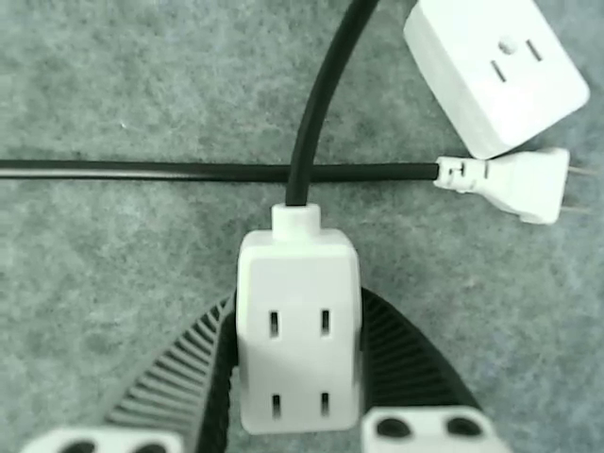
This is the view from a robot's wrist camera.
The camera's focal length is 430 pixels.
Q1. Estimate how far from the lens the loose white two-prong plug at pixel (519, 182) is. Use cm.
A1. 13.1 cm or so.

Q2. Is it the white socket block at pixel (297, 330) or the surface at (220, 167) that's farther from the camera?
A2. The surface at (220, 167) is further away.

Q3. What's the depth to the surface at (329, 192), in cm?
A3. The depth is 13.4 cm.

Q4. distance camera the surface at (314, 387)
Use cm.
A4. Around 10.5 cm.

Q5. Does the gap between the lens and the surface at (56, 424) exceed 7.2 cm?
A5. yes

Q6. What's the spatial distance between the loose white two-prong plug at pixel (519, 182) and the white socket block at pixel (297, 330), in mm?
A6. Just about 83 mm.

